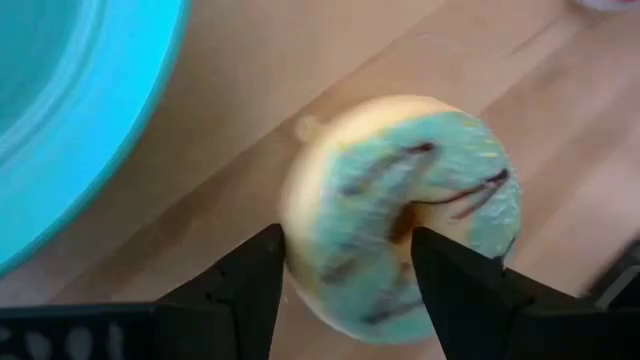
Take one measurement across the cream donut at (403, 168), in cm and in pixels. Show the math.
Actual size: about 8.1 cm
Opposite edges: (309, 306), (478, 120)
Size in pixels = sqrt((478 - 309)^2 + (306 - 120)^2) = 251 px
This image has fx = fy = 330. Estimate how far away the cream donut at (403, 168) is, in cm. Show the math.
Distance from the camera = focal length * actual size / size in pixels = 330 * 8.1 / 251 = 10.6 cm
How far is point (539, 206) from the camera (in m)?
0.164
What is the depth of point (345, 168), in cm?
9.4
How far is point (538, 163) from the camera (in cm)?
15.7
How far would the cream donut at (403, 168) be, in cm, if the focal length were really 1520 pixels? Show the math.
Distance from the camera = focal length * actual size / size in pixels = 1520 * 8.1 / 251 = 49.1 cm
